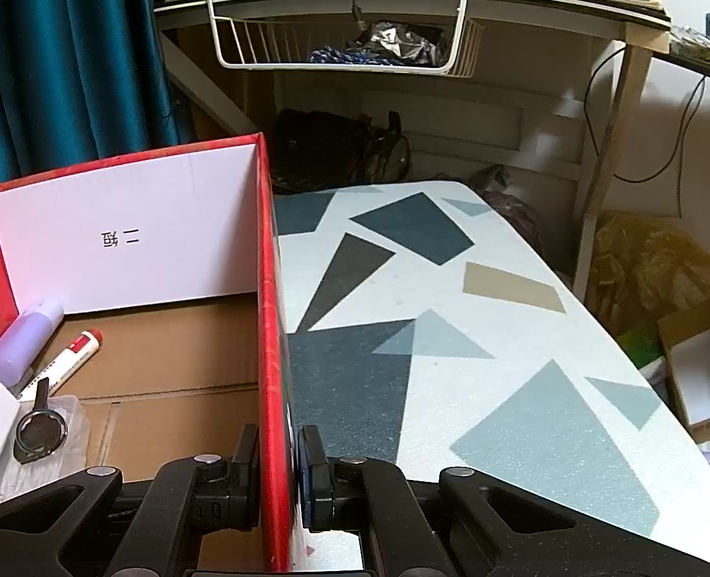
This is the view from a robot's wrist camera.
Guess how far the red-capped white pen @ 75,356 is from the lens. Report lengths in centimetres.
Roughly 30.0 cm

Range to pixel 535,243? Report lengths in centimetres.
Roughly 106.3 cm

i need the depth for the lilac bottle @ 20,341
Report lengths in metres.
Roughly 0.286 m

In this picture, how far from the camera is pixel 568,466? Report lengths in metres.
Roughly 0.249 m

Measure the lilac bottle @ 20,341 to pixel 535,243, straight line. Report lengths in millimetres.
Roughly 1021 mm

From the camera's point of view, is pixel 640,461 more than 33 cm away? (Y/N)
N

